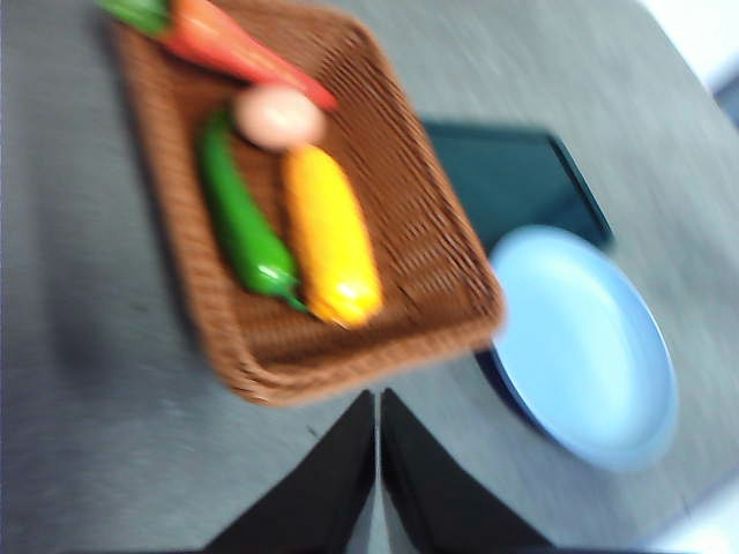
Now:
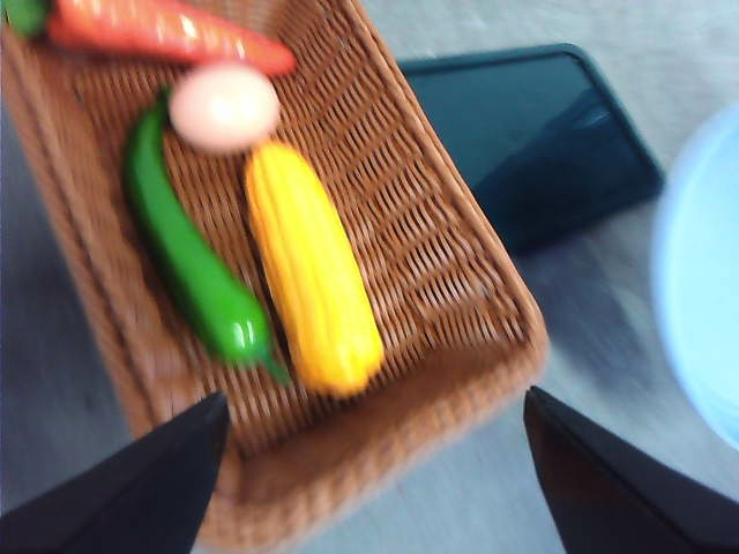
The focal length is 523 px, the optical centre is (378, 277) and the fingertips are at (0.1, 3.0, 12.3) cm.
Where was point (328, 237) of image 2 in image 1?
[345, 214]
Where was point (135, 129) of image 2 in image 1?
[208, 123]
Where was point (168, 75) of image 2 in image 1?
[233, 91]
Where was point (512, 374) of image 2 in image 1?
[476, 328]
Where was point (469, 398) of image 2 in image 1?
[441, 339]
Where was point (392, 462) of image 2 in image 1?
[383, 365]
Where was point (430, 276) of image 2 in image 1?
[421, 266]
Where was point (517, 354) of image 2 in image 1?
[482, 318]
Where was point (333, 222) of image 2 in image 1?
[350, 206]
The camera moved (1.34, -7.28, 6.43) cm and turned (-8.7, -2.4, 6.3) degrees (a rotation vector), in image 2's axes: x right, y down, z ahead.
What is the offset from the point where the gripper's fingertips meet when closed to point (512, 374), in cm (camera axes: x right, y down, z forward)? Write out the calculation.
Same point in image 1: (476, 328)
Lens distortion: small
Corrected for the turn = (476, 328) rotated by (8.7, 2.4, -6.3) degrees = (499, 236)
Shift in y = 236 - 374 = -138 px
Pixels from centre = 236 - 277 = -41 px
Depth = (focal length × move down - pixels from centre × move ahead) / shift = (523 × (-7.28) - (-41) × 6.43) / (-138) = (-3807.44 - (-263.63)) / (-138) = -3543.81 / (-138) = 25.7 cm
Right of the camera = (x - centre x) × depth / focal length = (512 - 378) × 25.7 / 523 = 6.6 cm
Down from the camera = (y - centre y) × depth / focal length = (374 - 277) × 25.7 / 523 = 4.8 cm
From the fingertips = (right, down, depth) - fingertips = (6.6, 4.8, 25.7) - (0.1, 3.0, 12.3) = (6.5, 1.8, 13.4) cm
Is that point where the fingertips would close? no
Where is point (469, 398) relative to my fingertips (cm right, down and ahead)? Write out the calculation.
Same point in image 1: (441, 339)
Lens distortion: small
Corrected for the turn = (441, 339) rotated by (8.7, 2.4, -6.3) degrees = (465, 251)
Shift in y = 251 - 398 = -147 px
Pixels from centre = 251 - 277 = -26 px
Depth = (focal length × move down - pixels from centre × move ahead) / shift = (523 × (-7.28) - (-26) × 6.43) / (-147) = (-3807.44 - (-167.18)) / (-147) = -3640.26 / (-147) = 24.8 cm
Right of the camera = (x - centre x) × depth / focal length = (469 - 378) × 24.8 / 523 = 4.3 cm
Down from the camera = (y - centre y) × depth / focal length = (398 - 277) × 24.8 / 523 = 5.7 cm
From the fingertips = (right, down, depth) - fingertips = (4.3, 5.7, 24.8) - (0.1, 3.0, 12.3) = (4.2, 2.7, 12.5) cm
Is that point where the fingertips would close? no
